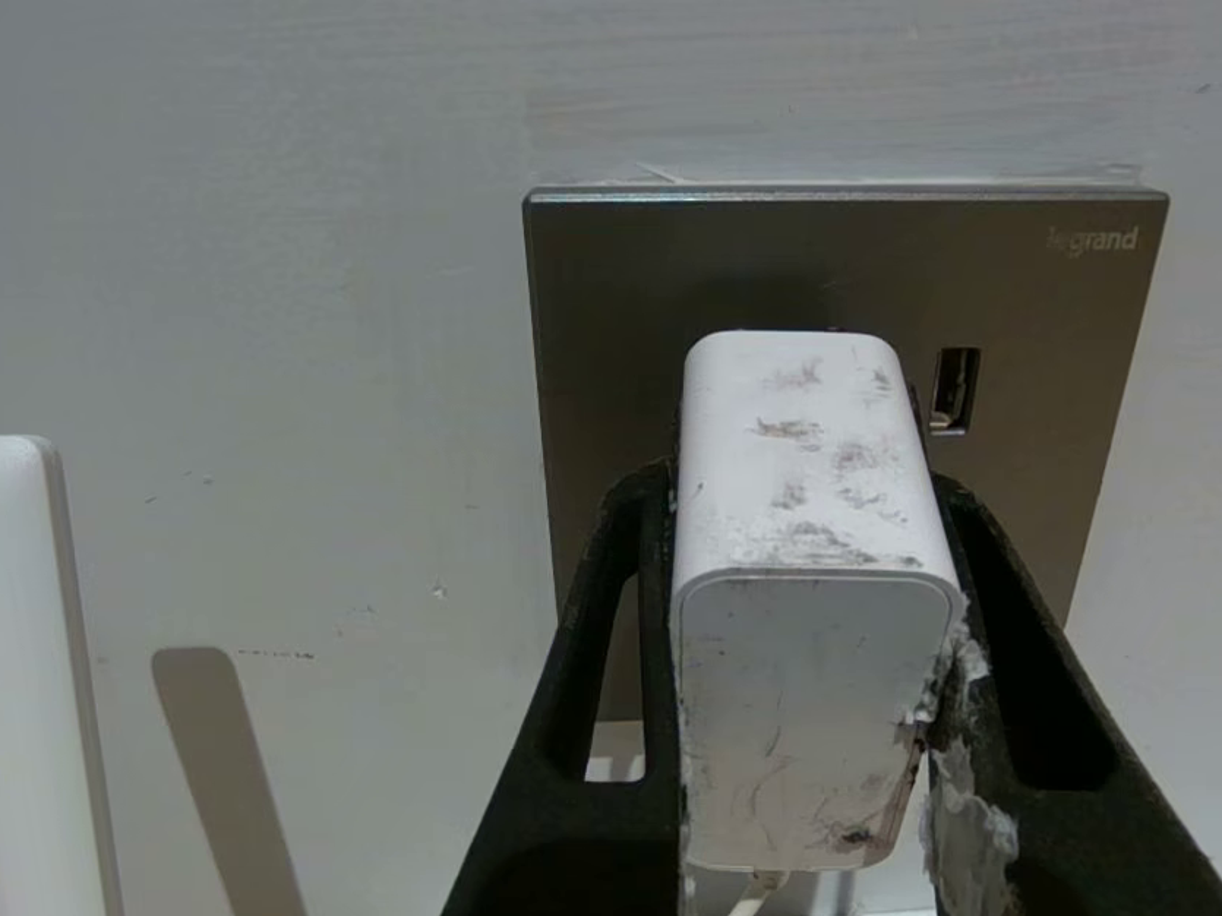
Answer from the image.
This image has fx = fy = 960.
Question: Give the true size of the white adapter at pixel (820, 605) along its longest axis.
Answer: ~62 millimetres.

